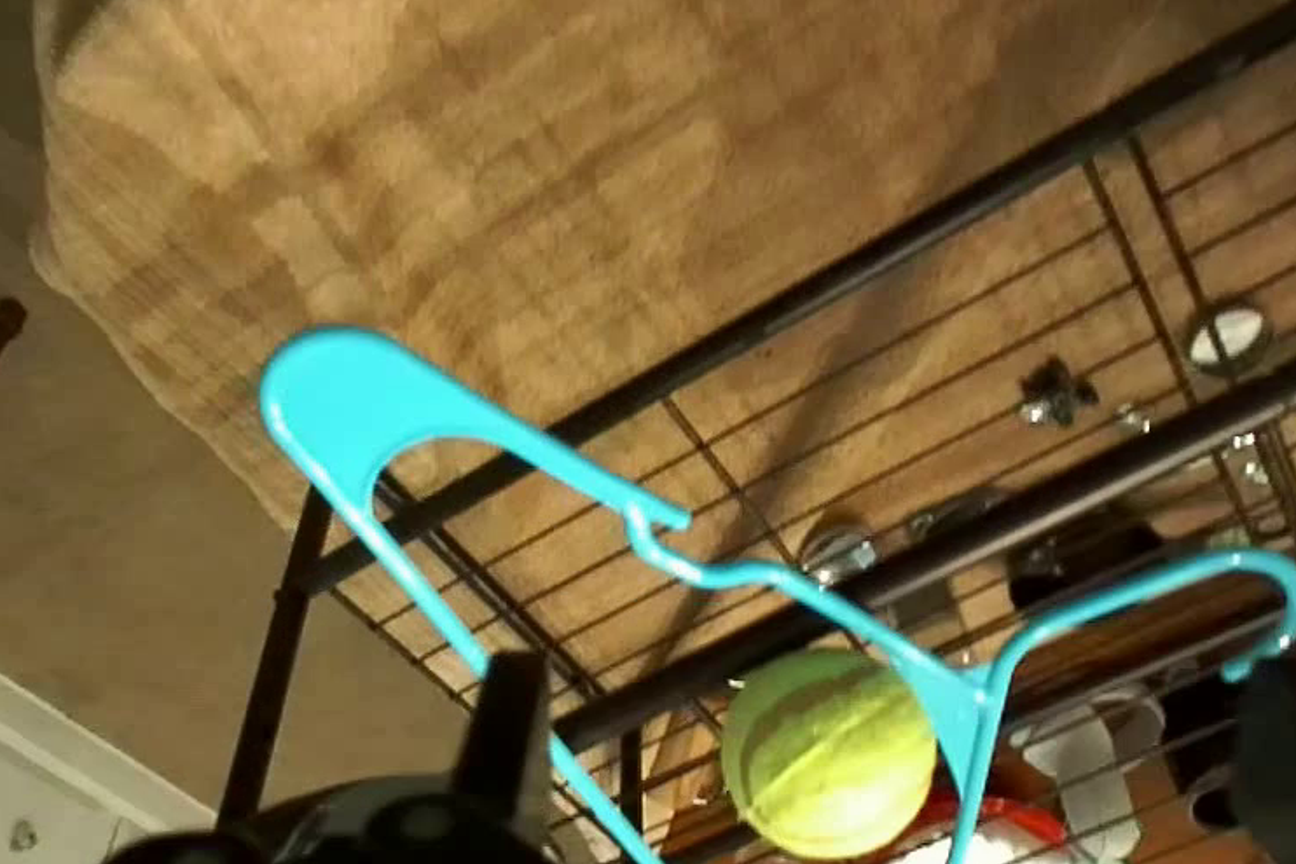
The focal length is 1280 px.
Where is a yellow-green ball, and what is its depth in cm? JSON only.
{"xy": [827, 733], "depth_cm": 36.6}
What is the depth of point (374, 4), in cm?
56.4
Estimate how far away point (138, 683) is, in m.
1.997
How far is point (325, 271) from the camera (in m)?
0.646
